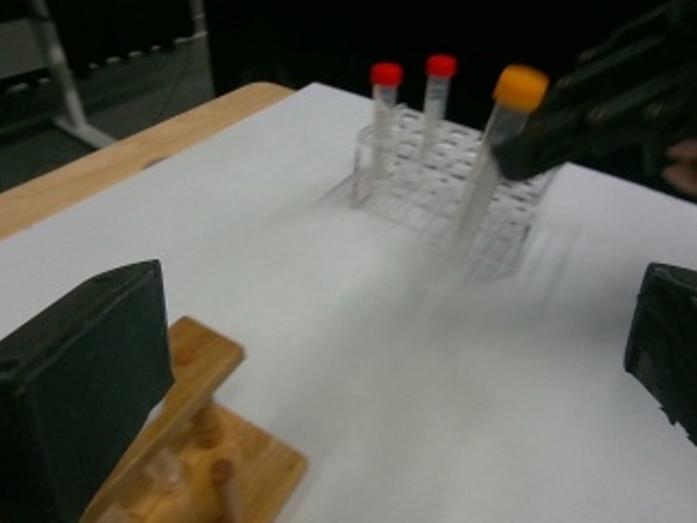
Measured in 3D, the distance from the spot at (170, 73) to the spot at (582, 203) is 2.2 m.
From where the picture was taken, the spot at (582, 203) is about 0.5 m away.
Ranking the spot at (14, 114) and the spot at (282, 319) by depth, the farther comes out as the spot at (14, 114).
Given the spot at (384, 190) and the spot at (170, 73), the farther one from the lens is the spot at (170, 73).
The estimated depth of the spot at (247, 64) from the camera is 1.5 m.
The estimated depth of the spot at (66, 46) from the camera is 1.9 m.
